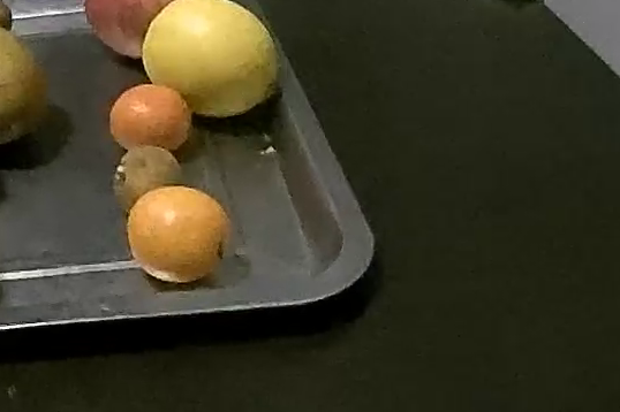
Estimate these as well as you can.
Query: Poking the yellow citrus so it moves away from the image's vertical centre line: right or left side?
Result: right
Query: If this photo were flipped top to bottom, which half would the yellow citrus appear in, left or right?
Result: left
